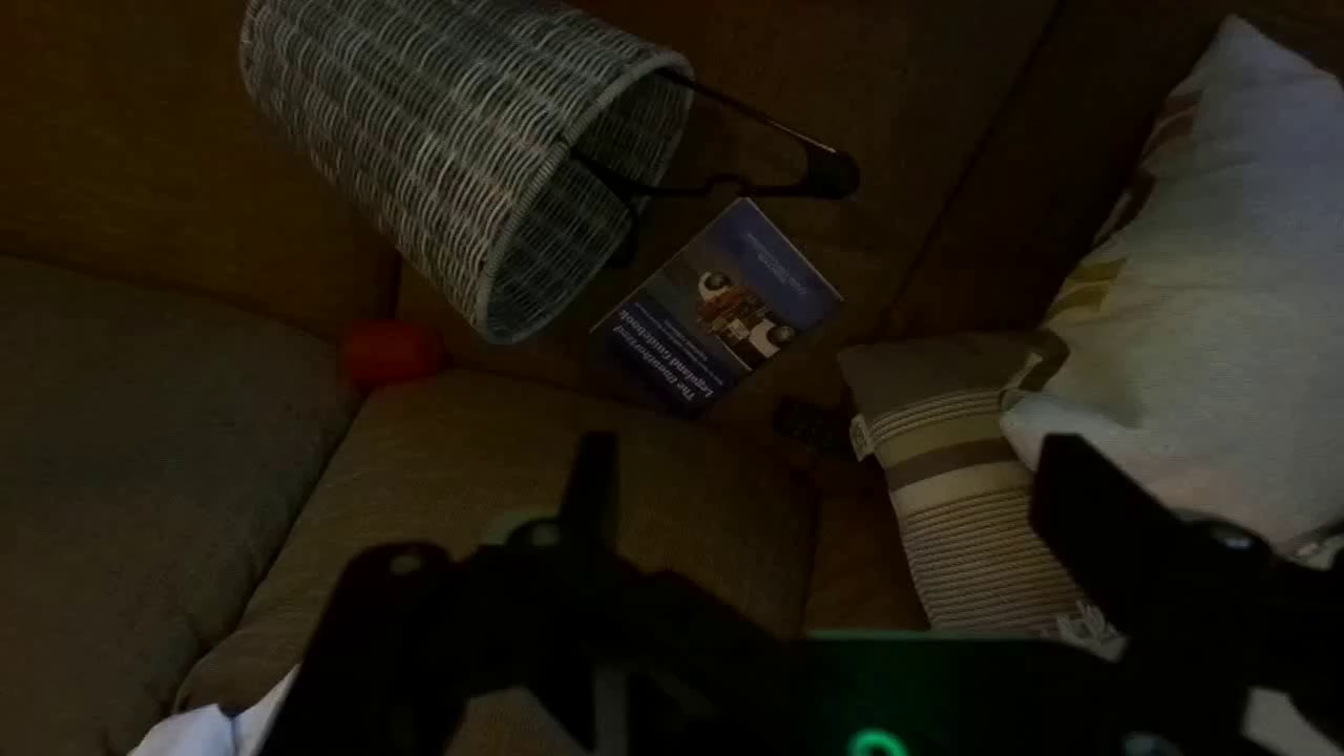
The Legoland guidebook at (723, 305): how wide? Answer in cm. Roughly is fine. Roughly 16 cm
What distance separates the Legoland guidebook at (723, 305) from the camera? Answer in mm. Roughly 826 mm
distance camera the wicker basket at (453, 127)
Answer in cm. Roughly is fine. Roughly 55 cm
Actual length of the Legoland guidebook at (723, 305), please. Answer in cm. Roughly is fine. Roughly 23 cm
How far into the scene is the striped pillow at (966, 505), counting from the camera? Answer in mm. Roughly 707 mm
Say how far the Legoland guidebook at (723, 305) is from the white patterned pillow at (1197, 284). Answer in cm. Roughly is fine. Roughly 42 cm
